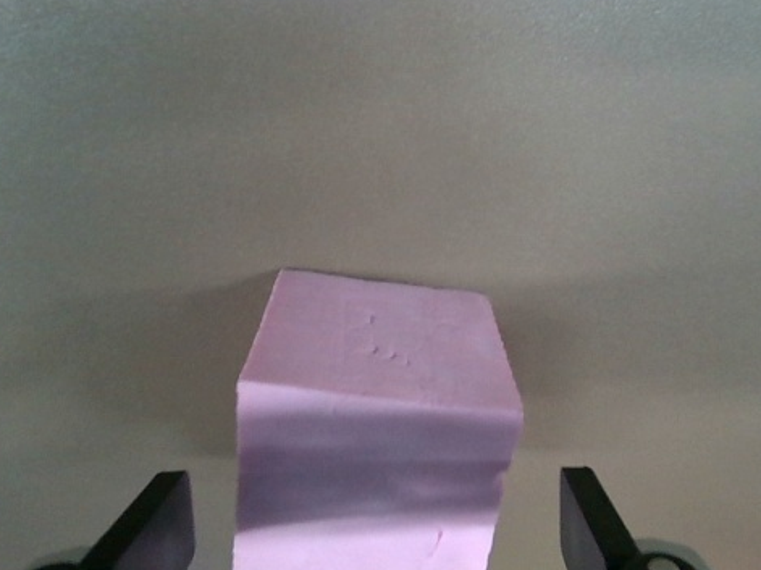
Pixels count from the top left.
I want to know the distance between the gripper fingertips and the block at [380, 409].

3.9 centimeters

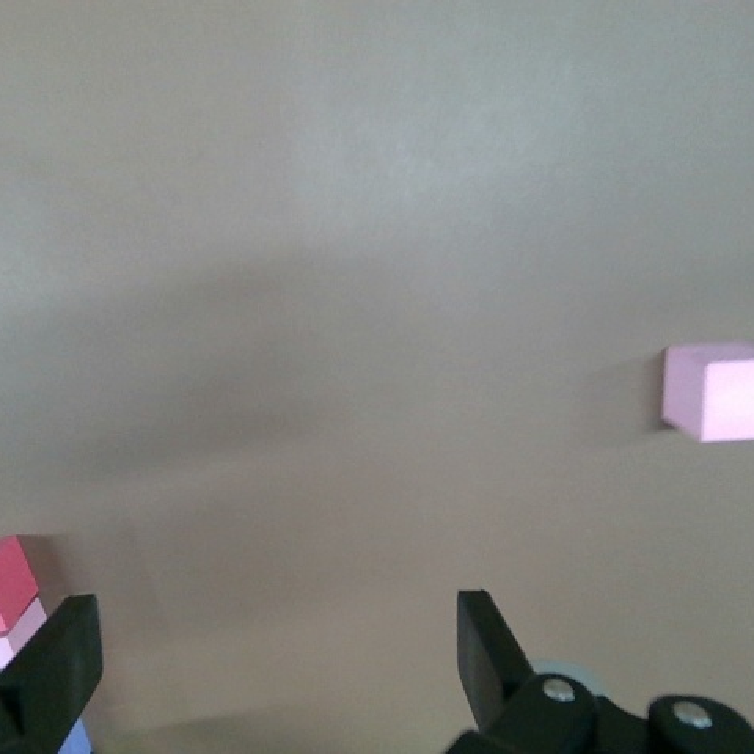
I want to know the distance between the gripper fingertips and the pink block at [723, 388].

42.4 centimeters

